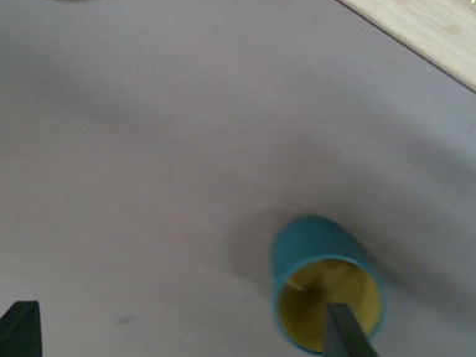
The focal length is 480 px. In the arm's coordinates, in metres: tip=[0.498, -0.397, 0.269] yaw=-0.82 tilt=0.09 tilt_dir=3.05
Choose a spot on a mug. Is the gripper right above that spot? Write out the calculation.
Mug: at (326, 282)
Going straight down, the gripper lands at: (222, 170)
Gap right in the image ~ 0.093 m
Gap up in the image ~ -0.102 m
Image right, in the arm's axes = (cos(yaw), sin(yaw)) = (cos(-0.82), sin(-0.82)) = (0.682, -0.731)
Image up, in the arm's axes = (-sin(yaw), cos(yaw)) = (0.731, 0.682)
Move = gap right * image right + gap up * image up = 0.093 * (0.682, -0.731) + (-0.102) * (0.731, 0.682) = (-0.011, -0.138) m
Target = tip + move = (0.498, -0.397) + (-0.011, -0.138) = (0.487, -0.535) m
Length of the move = sqrt((-0.011)**2 + (-0.138)**2) = 0.138 m
Lined up (within 0.02 m)? 0.138 >= 0.02, so no
